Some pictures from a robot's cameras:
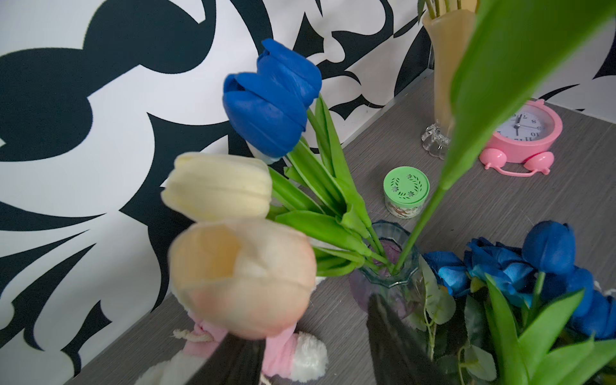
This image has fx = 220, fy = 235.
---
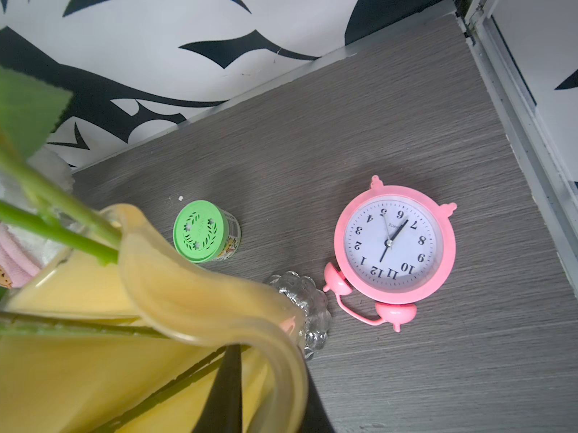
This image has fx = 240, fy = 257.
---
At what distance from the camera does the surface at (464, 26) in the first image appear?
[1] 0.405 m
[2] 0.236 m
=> [2]
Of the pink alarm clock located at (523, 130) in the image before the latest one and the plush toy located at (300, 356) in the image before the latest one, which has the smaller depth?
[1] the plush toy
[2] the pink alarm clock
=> [1]
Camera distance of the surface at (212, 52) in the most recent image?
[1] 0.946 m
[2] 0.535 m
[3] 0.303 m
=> [3]
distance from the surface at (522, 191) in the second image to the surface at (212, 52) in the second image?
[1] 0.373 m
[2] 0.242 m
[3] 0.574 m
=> [1]
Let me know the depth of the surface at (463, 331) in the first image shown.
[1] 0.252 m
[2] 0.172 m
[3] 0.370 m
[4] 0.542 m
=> [1]
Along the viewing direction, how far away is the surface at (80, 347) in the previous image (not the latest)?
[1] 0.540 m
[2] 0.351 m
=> [2]
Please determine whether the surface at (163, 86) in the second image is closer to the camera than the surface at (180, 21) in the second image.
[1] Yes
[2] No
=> [2]
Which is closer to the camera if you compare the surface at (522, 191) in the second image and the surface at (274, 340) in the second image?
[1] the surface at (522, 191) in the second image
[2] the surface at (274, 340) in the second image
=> [2]
